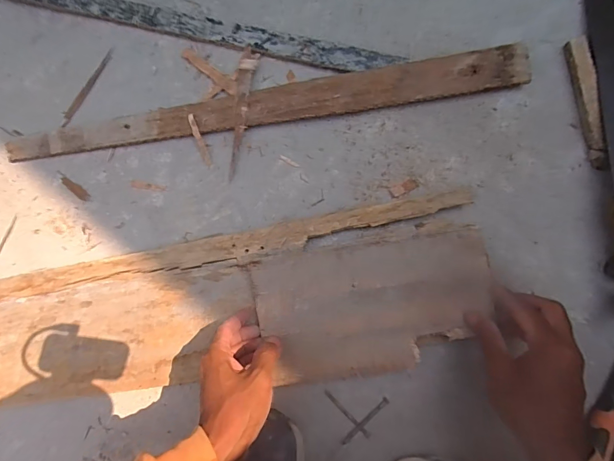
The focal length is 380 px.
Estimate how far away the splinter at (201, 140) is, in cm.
48.5
